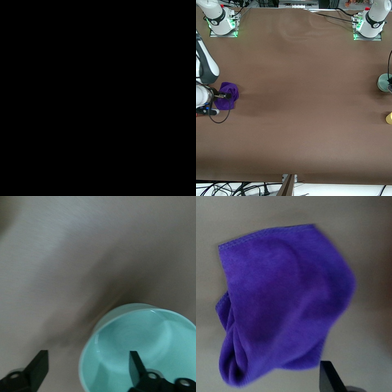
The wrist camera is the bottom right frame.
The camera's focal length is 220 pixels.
In the left-right direction, the purple cloth near (283, 305) is displaced from the claw by 2.2cm to the right.
The gripper's remaining advance to be level with the purple cloth near (283, 305) is 5.8cm.
